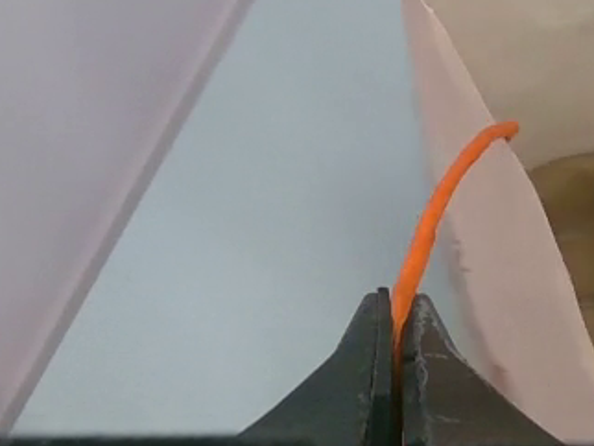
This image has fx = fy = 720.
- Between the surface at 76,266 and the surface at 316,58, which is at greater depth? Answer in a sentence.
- In terms of distance to the camera, between the surface at 76,266 and the surface at 316,58 the larger belongs to the surface at 76,266.
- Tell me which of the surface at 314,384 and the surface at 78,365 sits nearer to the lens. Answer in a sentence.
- Between the surface at 314,384 and the surface at 78,365, the one more in the foreground is the surface at 314,384.
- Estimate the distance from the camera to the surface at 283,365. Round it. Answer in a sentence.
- From the lens, the surface at 283,365 is about 22 inches away.
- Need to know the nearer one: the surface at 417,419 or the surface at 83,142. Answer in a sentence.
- Of the surface at 83,142 and the surface at 417,419, the one nearer the lens is the surface at 417,419.
